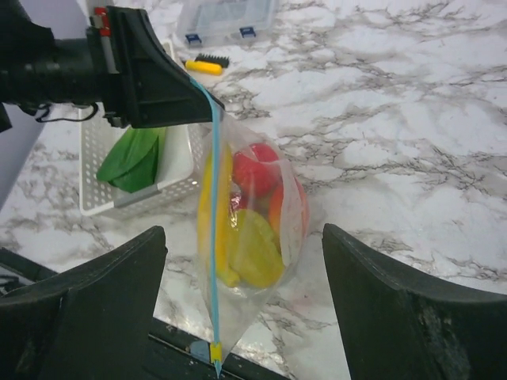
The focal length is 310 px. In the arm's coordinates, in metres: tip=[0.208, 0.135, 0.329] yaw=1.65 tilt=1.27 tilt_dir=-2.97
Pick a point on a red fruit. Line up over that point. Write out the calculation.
Red fruit: pixel (256, 176)
Going straight down, the gripper lands at: (319, 286)
Error right in the picture ~ -0.037 m
Error up in the picture ~ 0.098 m
Picture right, in the arm's axes = (cos(yaw), sin(yaw)) = (cos(1.65), sin(1.65)) = (-0.079, 0.997)
Picture up, in the arm's axes = (-sin(yaw), cos(yaw)) = (-0.997, -0.079)
Move = error right * picture right + error up * picture up = -0.037 * (-0.079, 0.997) + 0.098 * (-0.997, -0.079) = (-0.095, -0.045) m
Target = tip + move = (0.208, 0.135) + (-0.095, -0.045) = (0.113, 0.090) m
Distance to move = sqrt((-0.095)**2 + (-0.045)**2) = 0.105 m
Lined up already (within 0.02 m)? 0.105 >= 0.02, so no
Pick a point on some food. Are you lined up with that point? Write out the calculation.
Food: pixel (129, 168)
Going straight down, the gripper lands at: (319, 286)
Error right in the picture ~ -0.290 m
Error up in the picture ~ 0.196 m
Picture right, in the arm's axes = (cos(yaw), sin(yaw)) = (cos(1.65), sin(1.65)) = (-0.079, 0.997)
Picture up, in the arm's axes = (-sin(yaw), cos(yaw)) = (-0.997, -0.079)
Move = error right * picture right + error up * picture up = -0.290 * (-0.079, 0.997) + 0.196 * (-0.997, -0.079) = (-0.173, -0.305) m
Target = tip + move = (0.208, 0.135) + (-0.173, -0.305) = (0.035, -0.170) m
Distance to move = sqrt((-0.173)**2 + (-0.305)**2) = 0.351 m
Lined up (within 0.02 m)? 0.351 >= 0.02, so no
